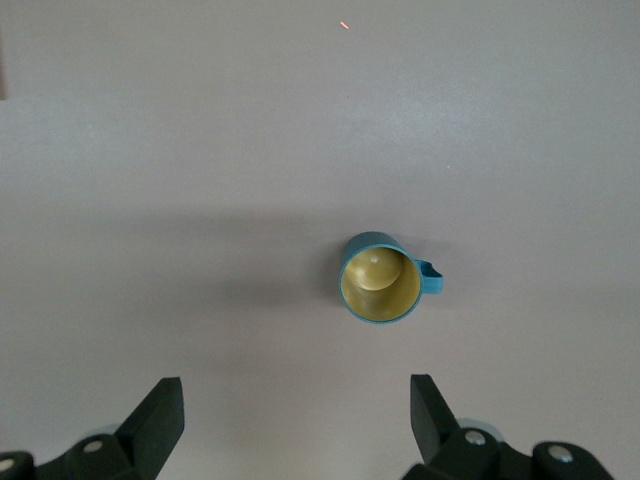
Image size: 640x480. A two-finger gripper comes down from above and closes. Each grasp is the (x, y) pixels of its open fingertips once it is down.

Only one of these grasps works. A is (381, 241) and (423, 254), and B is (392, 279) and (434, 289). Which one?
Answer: B

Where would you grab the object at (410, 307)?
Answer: [[336, 287], [421, 267]]

